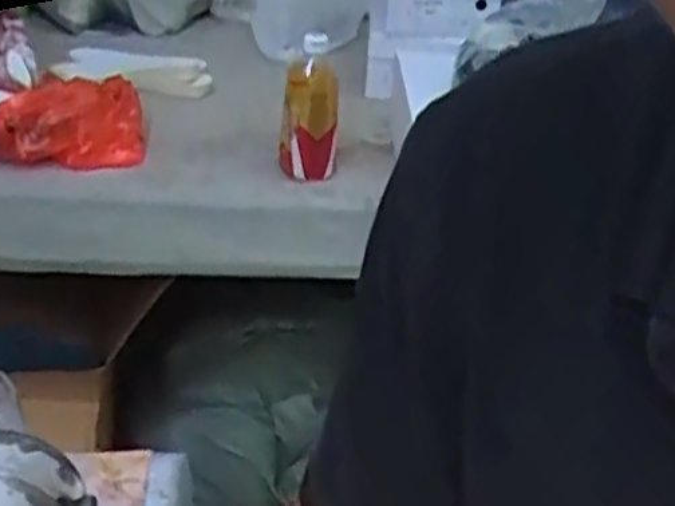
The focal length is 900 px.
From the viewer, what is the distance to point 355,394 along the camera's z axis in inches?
14.60

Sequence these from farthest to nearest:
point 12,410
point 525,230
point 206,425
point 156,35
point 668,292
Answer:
point 156,35 > point 206,425 > point 12,410 > point 525,230 > point 668,292

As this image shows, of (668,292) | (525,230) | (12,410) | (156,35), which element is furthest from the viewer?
(156,35)

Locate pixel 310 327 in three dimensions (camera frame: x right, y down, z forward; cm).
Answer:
(-4.3, 11.7, 142.3)

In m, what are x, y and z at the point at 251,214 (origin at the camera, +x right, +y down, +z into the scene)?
(-0.116, -0.051, 1.216)

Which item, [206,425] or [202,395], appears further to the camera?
[202,395]

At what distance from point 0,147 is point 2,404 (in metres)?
0.58

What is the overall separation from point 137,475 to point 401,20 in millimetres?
882

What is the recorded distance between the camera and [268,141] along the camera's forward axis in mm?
1303

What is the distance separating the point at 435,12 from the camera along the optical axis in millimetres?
1377

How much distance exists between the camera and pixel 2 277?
1171mm

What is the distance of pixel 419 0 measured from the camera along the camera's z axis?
1.37 meters

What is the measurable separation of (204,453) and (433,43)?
69.9 cm

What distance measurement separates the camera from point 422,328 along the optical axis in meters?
0.32

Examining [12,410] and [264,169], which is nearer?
[12,410]

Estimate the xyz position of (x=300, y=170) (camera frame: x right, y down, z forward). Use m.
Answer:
(-0.046, -0.103, 1.128)

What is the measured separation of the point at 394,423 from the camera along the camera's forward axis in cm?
35.4

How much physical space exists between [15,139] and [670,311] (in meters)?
0.94

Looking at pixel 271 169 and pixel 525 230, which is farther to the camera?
pixel 271 169

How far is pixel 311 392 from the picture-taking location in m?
1.44

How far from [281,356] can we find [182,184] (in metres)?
0.41

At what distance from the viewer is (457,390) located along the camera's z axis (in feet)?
1.02

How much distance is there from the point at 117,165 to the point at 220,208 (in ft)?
0.47
